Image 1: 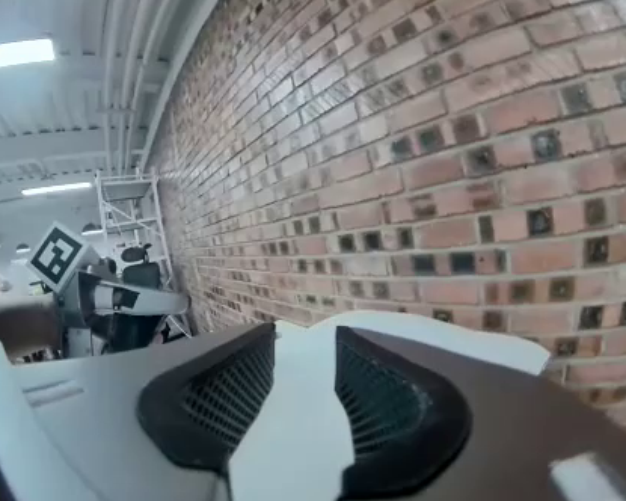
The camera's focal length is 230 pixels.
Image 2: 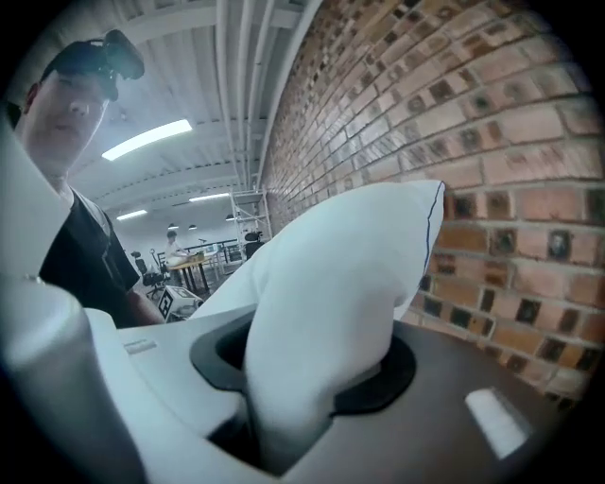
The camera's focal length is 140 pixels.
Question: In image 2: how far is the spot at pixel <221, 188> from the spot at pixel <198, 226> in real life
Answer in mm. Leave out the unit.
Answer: 1397

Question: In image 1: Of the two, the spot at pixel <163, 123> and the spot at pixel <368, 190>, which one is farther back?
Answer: spot at pixel <163, 123>

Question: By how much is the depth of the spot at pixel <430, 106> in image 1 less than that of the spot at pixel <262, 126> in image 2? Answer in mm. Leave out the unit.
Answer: 1511

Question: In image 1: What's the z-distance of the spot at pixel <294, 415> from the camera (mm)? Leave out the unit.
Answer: 214

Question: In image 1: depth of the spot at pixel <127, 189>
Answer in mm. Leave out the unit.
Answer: 2007

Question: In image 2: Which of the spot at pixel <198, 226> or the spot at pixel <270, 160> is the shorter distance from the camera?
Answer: spot at pixel <270, 160>

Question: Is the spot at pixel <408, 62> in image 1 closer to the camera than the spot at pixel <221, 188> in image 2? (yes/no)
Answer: yes

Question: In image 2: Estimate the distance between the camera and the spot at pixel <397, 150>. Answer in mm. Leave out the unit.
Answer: 293

